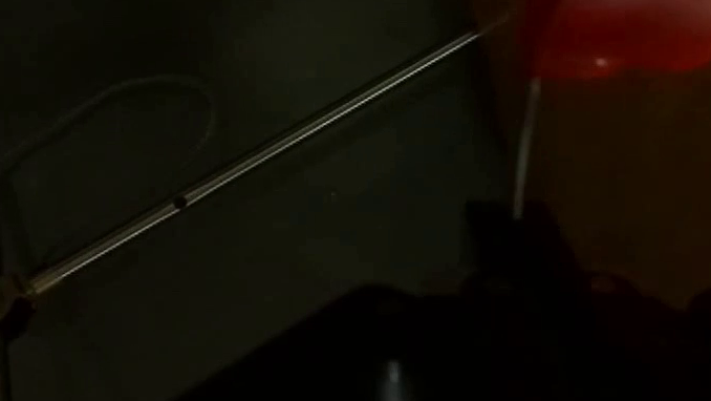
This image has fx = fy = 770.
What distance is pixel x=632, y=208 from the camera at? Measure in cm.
About 68.7 centimetres from the camera.
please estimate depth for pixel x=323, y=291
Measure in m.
Maybe 0.833 metres.
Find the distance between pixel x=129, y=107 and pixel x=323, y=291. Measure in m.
Just about 0.282 metres.
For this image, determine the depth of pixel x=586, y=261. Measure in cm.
Pixel x=586, y=261 sits about 80.1 centimetres away.
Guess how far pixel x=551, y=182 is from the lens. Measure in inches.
Somewhere near 30.6 inches.
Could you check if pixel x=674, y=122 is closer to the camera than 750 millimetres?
Yep
